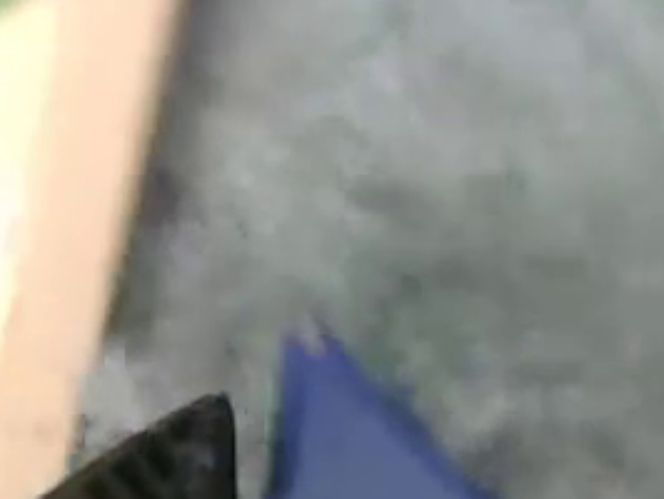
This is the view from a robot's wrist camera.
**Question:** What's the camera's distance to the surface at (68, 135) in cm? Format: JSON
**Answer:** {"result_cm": 12.1}

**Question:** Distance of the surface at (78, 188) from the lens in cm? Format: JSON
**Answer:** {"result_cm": 12.3}

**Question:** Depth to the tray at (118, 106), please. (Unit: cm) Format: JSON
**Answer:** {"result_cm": 12.1}

